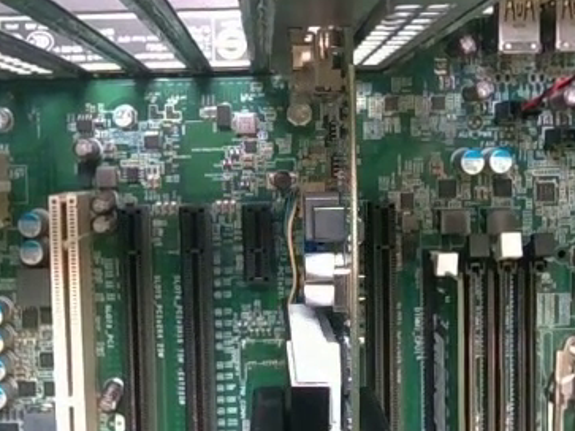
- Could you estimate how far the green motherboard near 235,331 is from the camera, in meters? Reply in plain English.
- The range from the camera to the green motherboard near 235,331 is 0.215 m.
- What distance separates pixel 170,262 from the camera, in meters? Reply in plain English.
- The estimated depth of pixel 170,262 from the camera is 0.212 m.
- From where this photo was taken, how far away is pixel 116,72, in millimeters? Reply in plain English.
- The camera is separated from pixel 116,72 by 200 mm.
